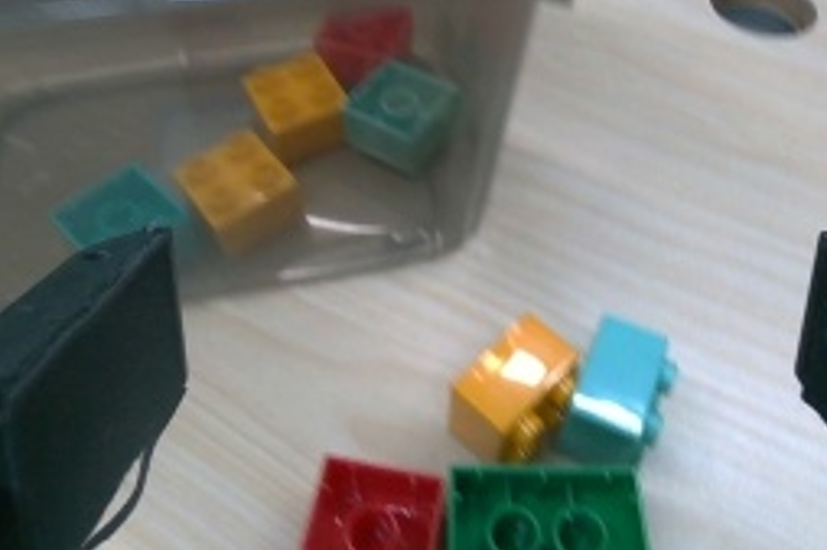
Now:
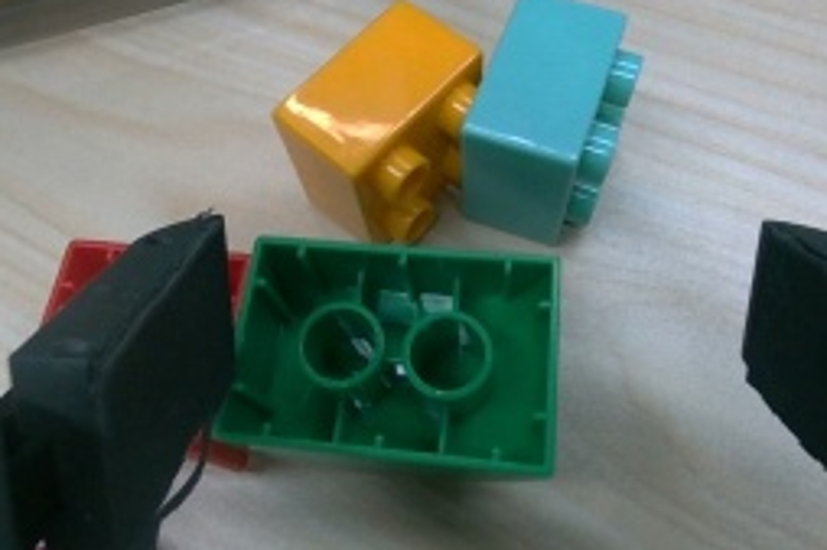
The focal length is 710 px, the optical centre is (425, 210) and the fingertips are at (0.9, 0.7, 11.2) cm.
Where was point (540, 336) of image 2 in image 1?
[634, 519]
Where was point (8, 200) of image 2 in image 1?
[235, 405]
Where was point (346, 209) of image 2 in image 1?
[486, 447]
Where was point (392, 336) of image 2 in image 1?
[544, 526]
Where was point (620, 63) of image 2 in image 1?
[665, 368]
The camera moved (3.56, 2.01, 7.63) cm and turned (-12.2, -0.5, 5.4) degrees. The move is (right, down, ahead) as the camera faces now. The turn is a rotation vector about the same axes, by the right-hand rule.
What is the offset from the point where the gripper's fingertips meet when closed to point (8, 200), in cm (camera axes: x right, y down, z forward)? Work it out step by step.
Same point in image 1: (235, 405)
Lens distortion: small
Without the rotation = (235, 405) rotated by (12.2, 0.5, -5.4) degrees = (260, 265)
Parallax in x = 260 - 8 = 252 px
Pixels from centre = 260 - 425 = -165 px
Depth = (focal length * move right - pixels from centre * move ahead) / parallax = (710 * 3.56 - (-165) * 7.63) / 252 = (2527.6 - (-1258.95)) / 252 = 3786.55 / 252 = 15.0 cm
Right of the camera = (x - centre x) * depth / focal length = (8 - 425) * 15.0 / 710 = -8.8 cm
Down from the camera = (y - centre y) * depth / focal length = (200 - 210) * 15.0 / 710 = -0.2 cm
From the fingertips = (right, down, depth) - fingertips = (-8.8, -0.2, 15.0) - (0.9, 0.7, 11.2) = (-9.7, -0.9, 3.8) cm
Between the fingers? no
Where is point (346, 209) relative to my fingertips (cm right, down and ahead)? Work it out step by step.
Same point in image 1: (486, 447)
Lens distortion: small
Without the rotation = (486, 447) rotated by (12.2, 0.5, -5.4) degrees = (504, 282)
Parallax in x = 504 - 346 = 158 px
Pixels from centre = 504 - 425 = 79 px
Depth = (focal length * move right - pixels from centre * move ahead) / parallax = (710 * 3.56 - 79 * 7.63) / 158 = (2527.6 - 602.77) / 158 = 1924.83 / 158 = 12.2 cm
Right of the camera = (x - centre x) * depth / focal length = (346 - 425) * 12.2 / 710 = -1.4 cm
Down from the camera = (y - centre y) * depth / focal length = (209 - 210) * 12.2 / 710 = 0.0 cm
From the fingertips = (right, down, depth) - fingertips = (-1.4, 0.0, 12.2) - (0.9, 0.7, 11.2) = (-2.3, -0.7, 1.0) cm
Between the fingers? maybe
